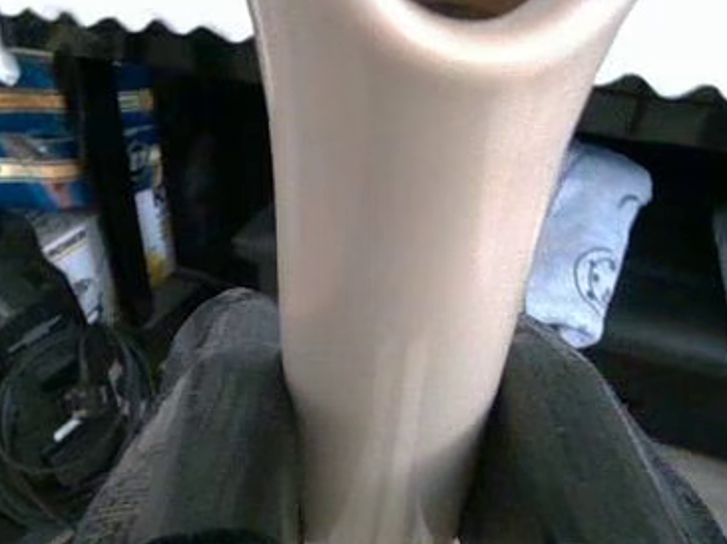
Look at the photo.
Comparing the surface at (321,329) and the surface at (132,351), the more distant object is the surface at (132,351).
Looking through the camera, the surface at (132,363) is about 1.042 metres away.
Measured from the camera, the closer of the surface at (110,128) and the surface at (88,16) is the surface at (88,16).
